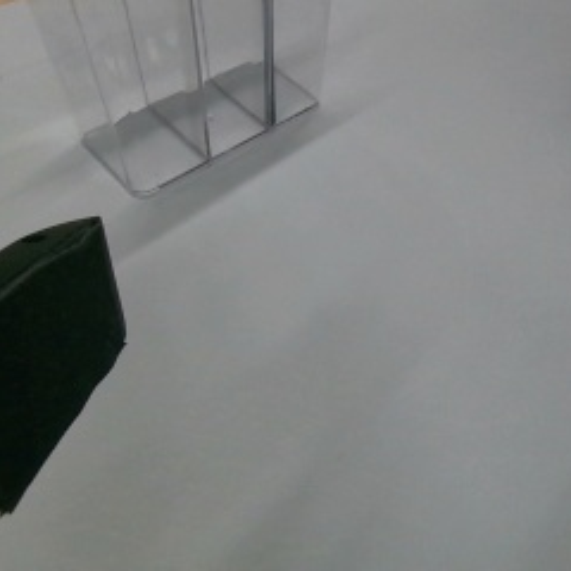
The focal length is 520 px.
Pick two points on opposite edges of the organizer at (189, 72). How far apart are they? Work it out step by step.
Physical size ~ 13.0 cm
Edges: (70, 98), (317, 98)
Size in the image = 317 - 70 = 247 px
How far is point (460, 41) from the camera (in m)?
0.37
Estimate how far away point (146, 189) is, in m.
0.26
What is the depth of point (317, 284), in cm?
24.2
